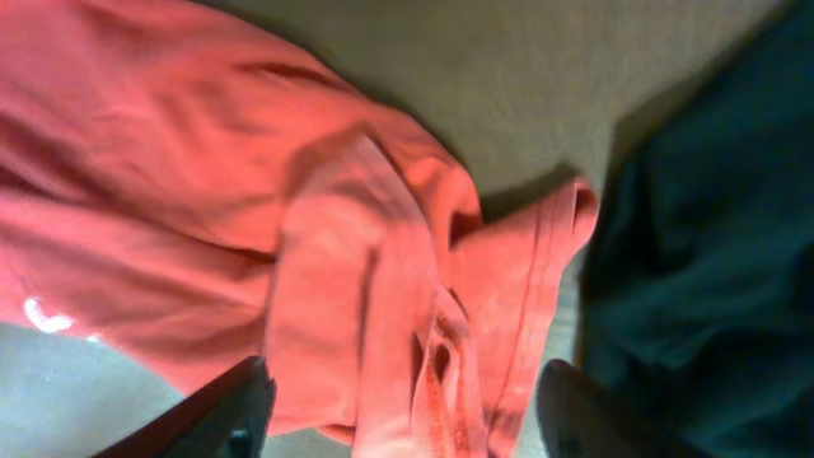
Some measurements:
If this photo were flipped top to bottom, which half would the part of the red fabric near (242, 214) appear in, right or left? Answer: left
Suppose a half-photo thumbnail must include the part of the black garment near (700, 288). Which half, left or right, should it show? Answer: right
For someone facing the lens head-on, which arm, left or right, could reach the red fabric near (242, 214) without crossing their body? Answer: right
